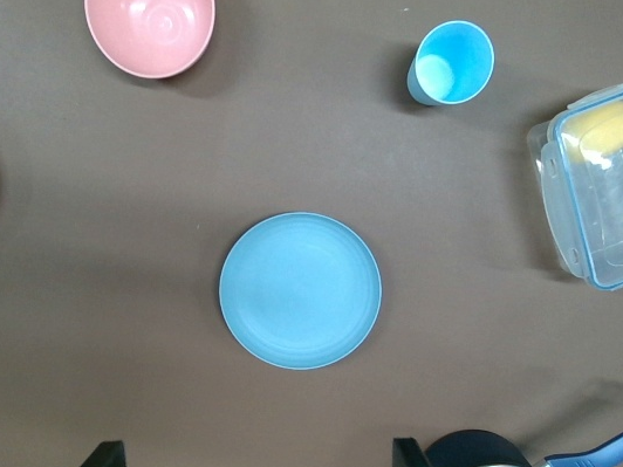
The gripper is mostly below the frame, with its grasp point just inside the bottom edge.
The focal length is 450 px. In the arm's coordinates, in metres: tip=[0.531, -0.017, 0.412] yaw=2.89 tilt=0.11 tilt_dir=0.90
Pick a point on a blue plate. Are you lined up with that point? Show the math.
Blue plate: at (300, 277)
Spot straight below the gripper: (294, 256)
Gap right in the picture ≈ 0.008 m
Gap up in the picture ≈ -0.027 m
Picture right, in the arm's axes = (cos(yaw), sin(yaw)) = (cos(2.89), sin(2.89)) = (-0.969, 0.249)
Picture up, in the arm's axes = (-sin(yaw), cos(yaw)) = (-0.249, -0.969)
Move = gap right × picture right + gap up × picture up = 0.008 × (-0.969, 0.249) + (-0.027) × (-0.249, -0.969) = (-0.001, 0.028) m
Target = tip + move = (0.531, -0.017) + (-0.001, 0.028) = (0.530, 0.011) m
Distance to move = √((-0.001)² + 0.028²) = 0.028 m
Lined up (within 0.02 m)? 0.028 ≥ 0.02, so no
